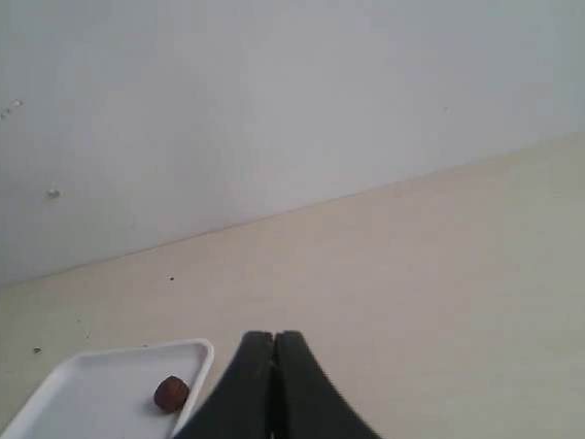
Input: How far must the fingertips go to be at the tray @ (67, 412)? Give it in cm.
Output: 42.2cm
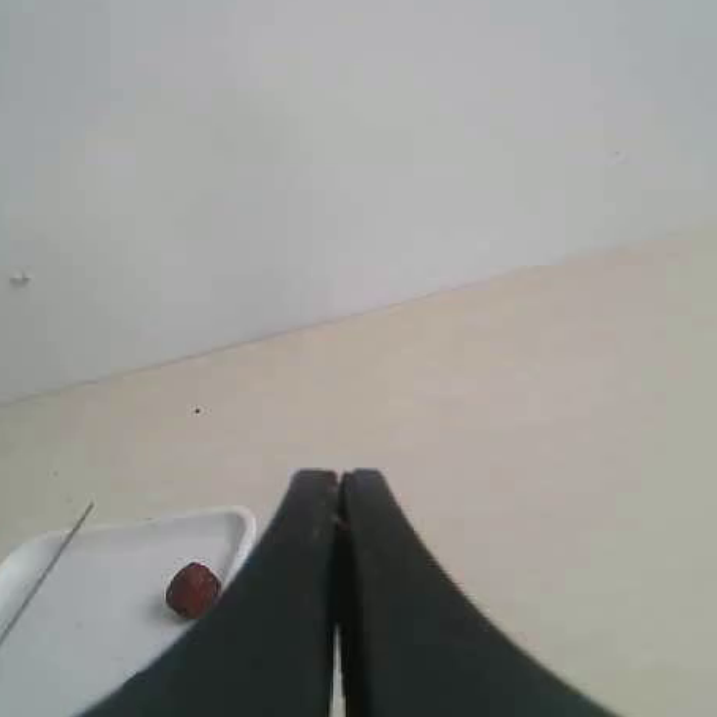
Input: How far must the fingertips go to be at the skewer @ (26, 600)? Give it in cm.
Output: 44.1cm
